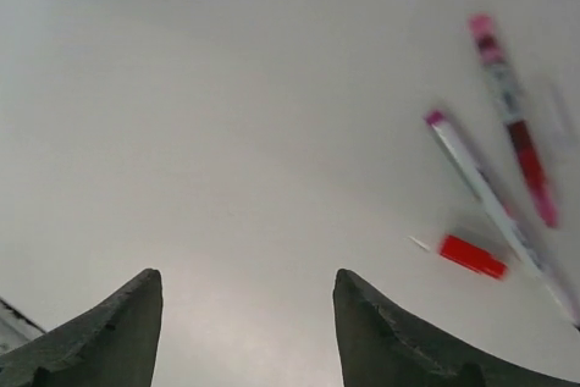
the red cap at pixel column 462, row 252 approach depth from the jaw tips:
60 millimeters
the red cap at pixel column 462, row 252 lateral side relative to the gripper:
right
